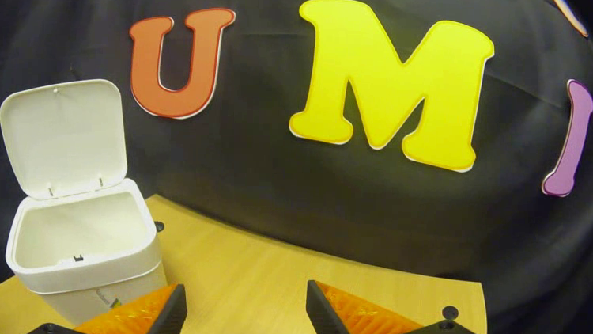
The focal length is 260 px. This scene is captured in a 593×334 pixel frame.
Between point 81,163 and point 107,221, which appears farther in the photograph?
point 107,221

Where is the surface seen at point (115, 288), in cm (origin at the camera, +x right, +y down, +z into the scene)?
(-20.1, 16.0, 20.5)

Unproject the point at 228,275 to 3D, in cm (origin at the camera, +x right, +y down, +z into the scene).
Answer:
(-14.8, 28.0, 52.0)

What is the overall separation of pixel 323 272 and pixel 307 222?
15.6cm

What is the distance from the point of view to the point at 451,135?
1.274 ft

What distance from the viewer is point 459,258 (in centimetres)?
50.2

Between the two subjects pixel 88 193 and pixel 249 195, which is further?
pixel 249 195

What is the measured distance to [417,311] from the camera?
18.52 inches

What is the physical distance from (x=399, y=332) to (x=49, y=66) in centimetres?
110.8

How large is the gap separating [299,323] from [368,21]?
0.650 metres

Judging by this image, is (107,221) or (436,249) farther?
(436,249)

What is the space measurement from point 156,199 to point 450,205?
846 mm

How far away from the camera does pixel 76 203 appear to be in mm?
304

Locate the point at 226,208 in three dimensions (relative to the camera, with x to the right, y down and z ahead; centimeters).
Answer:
(-18.2, 12.4, 64.5)

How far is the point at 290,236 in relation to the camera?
636 mm

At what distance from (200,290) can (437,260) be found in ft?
1.863

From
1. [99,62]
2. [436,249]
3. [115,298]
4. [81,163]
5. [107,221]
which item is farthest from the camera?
[99,62]

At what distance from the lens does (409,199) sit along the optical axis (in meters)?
0.466

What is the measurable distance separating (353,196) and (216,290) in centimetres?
36.5

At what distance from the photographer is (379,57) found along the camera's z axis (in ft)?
1.259

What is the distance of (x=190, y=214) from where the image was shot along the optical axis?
2.347ft

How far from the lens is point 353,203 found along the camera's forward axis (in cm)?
51.3

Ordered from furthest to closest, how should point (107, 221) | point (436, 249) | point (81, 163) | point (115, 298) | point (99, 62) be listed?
point (99, 62), point (436, 249), point (107, 221), point (81, 163), point (115, 298)
